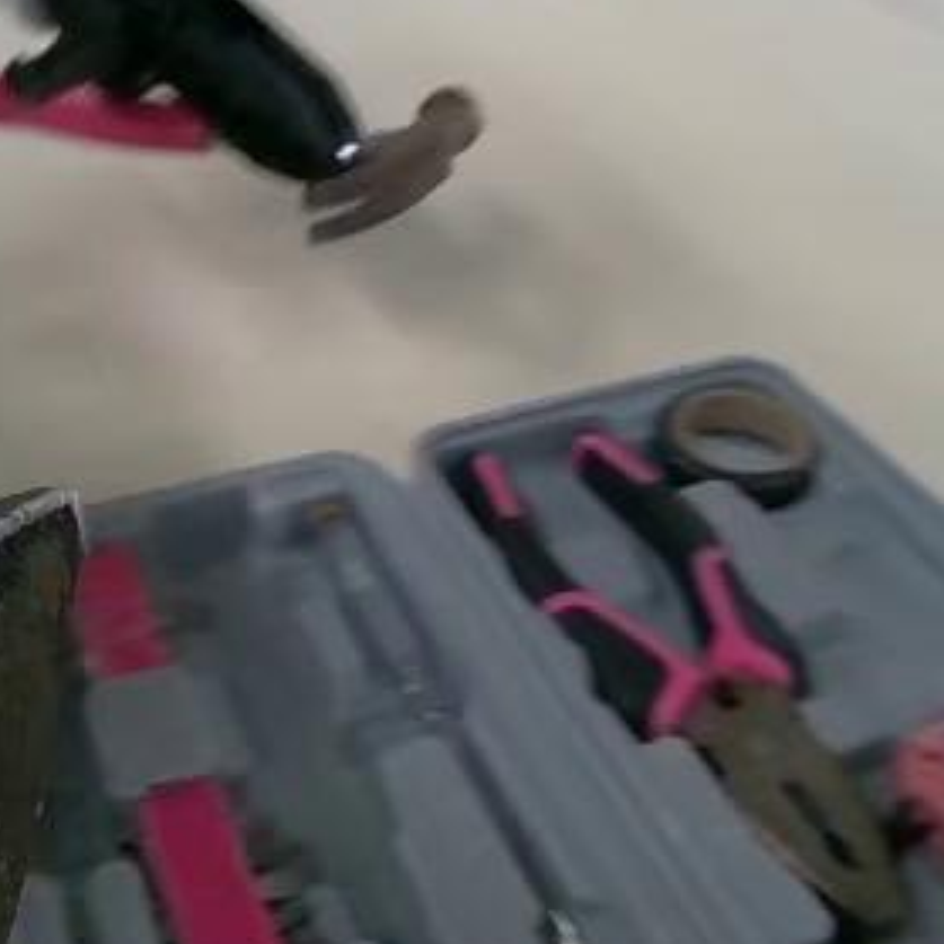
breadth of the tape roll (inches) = 1.6
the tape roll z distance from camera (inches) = 13.8
